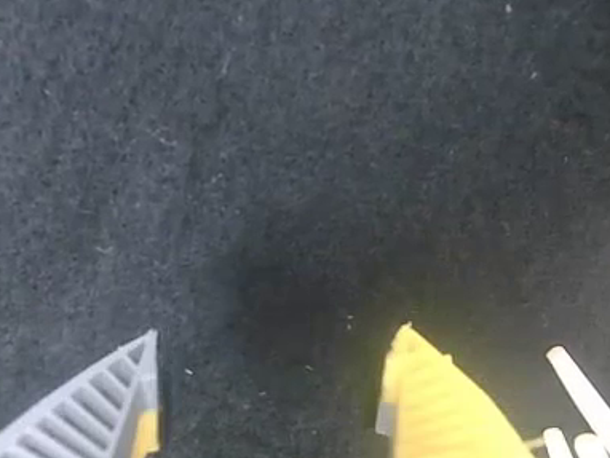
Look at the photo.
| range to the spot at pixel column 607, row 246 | 152 mm |
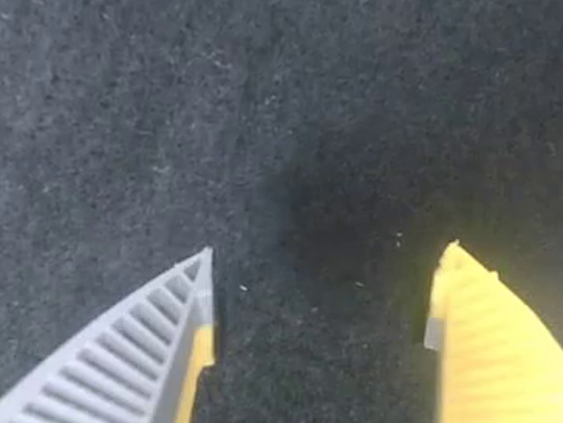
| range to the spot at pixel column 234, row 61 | 134 mm |
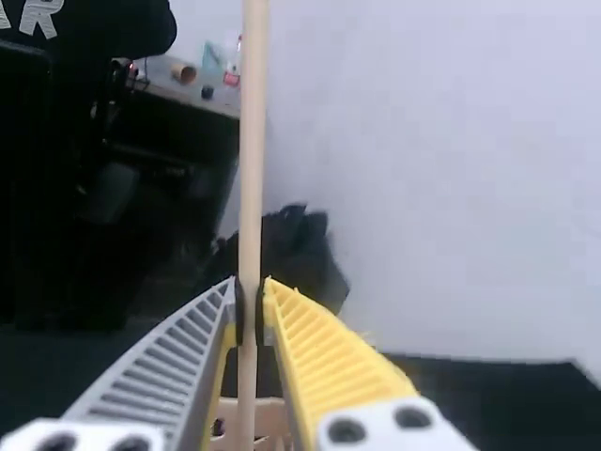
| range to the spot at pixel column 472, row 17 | 634 mm |
